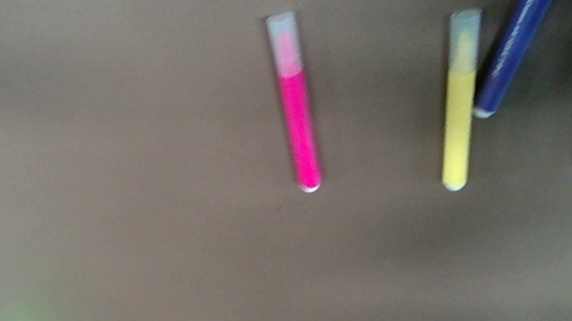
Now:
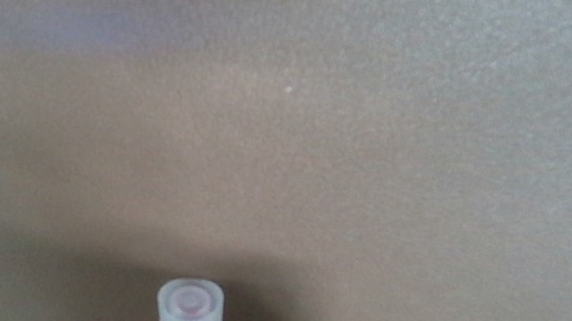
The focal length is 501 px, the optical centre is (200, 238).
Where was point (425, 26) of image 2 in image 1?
out of view
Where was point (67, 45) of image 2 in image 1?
out of view
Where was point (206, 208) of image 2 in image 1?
out of view
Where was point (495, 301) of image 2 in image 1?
out of view
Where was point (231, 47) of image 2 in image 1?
out of view
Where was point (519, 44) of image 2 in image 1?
out of view
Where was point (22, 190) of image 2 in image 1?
out of view
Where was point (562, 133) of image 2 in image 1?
out of view
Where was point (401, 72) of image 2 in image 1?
out of view
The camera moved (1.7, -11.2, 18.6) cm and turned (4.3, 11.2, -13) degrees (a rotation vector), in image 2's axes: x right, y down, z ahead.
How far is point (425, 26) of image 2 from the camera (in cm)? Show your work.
Match in image 1: out of view, so can't triangulate
Depth by eye ≈ 8.0 cm
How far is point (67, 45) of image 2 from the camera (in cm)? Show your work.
Match in image 1: out of view, so can't triangulate
Depth by eye ≈ 8.4 cm
